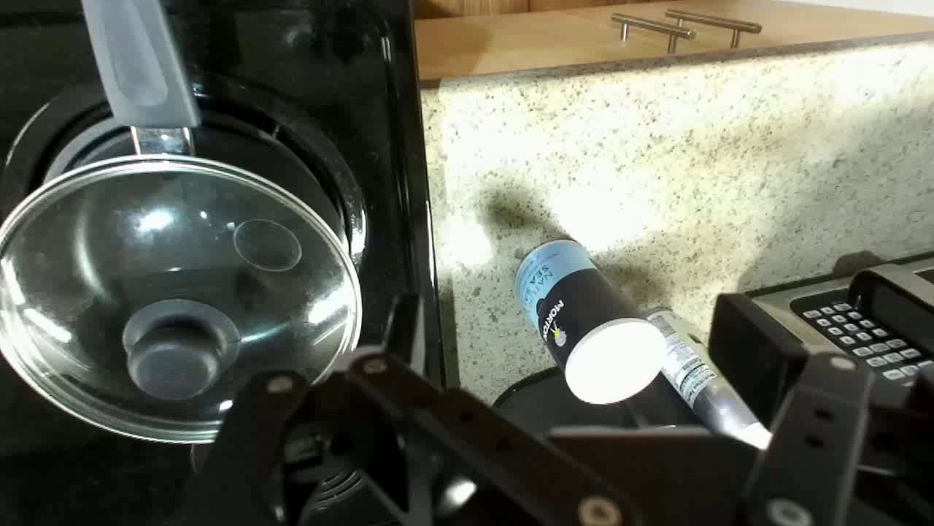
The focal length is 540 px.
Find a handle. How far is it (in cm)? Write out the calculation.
Location: (141, 68)
Opposite edges: (101, 75), (177, 51)
Size in the image = sqrt((177 - 101)^2 + (75 - 51)^2) = 80 px
Physical size: about 3.7 cm
Depth = focal length * physical size / size in the image = 540 * 3.7 / 80 = 25.0 cm
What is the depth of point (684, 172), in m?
0.538
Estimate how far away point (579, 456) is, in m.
0.091
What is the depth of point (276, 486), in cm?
8.3
